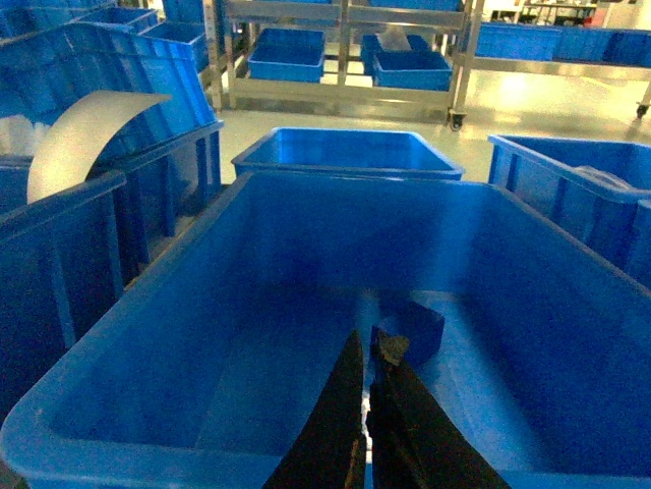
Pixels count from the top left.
### Report the depth difference of the white curved sheet @ column 81, row 133 with respect to the surface at column 141, row 423. Report lengths in m. Answer in JSON.
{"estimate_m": 0.230}

### Is the camera closer to the large blue bin @ column 154, row 306 than to the surface at column 500, row 384? Answer in JSON.
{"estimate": true}

### Say the depth of the surface at column 500, row 336. Report lengths in m. Answer in JSON.
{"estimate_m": 0.452}

### If you measured from the camera, would the surface at column 339, row 372 or the surface at column 525, row 205 be closer? Answer in JSON.
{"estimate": "surface at column 339, row 372"}

### Distance of the white curved sheet @ column 81, row 133 relative to the surface at column 500, row 384? Report lengths in m. Answer in JSON.
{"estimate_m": 0.515}

### Compute the depth of the surface at column 37, row 405 in camera coordinates. Report lengths in m. Answer in JSON.
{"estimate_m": 0.150}

### How far away does the surface at column 102, row 180 sit from the point where this was shot? Report lengths in m. Answer in JSON.
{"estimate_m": 0.441}

